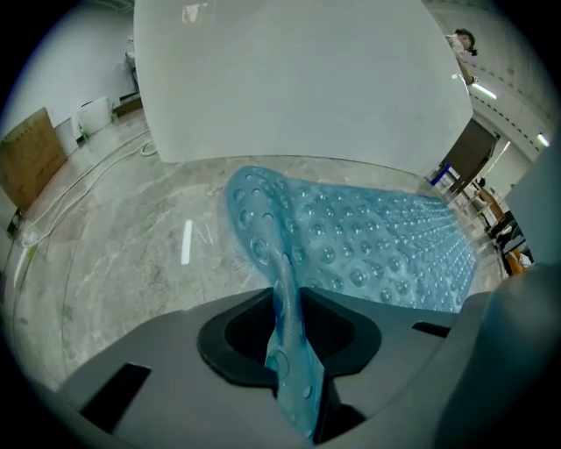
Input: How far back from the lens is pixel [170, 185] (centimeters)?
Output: approx. 21 centimeters
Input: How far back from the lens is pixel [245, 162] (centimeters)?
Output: approx. 29 centimeters
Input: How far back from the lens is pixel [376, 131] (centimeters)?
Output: approx. 31 centimeters
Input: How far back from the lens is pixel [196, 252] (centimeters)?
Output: approx. 16 centimeters
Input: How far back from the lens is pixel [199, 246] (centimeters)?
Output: approx. 16 centimeters
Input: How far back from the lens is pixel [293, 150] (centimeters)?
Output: approx. 32 centimeters
